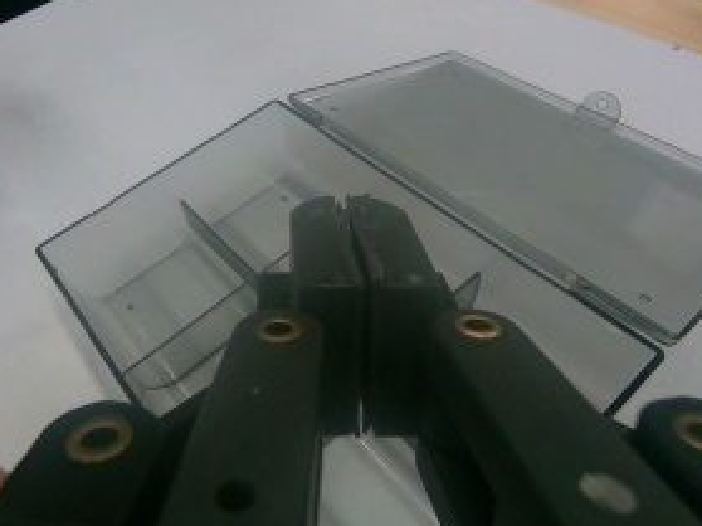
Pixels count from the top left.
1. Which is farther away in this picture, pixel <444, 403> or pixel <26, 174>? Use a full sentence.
Between pixel <444, 403> and pixel <26, 174>, the greater distance from the camera belongs to pixel <26, 174>.
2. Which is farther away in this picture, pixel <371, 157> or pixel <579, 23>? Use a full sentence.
Between pixel <371, 157> and pixel <579, 23>, the greater distance from the camera belongs to pixel <579, 23>.
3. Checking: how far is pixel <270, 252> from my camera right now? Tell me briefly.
The depth at pixel <270, 252> is 9.7 inches.
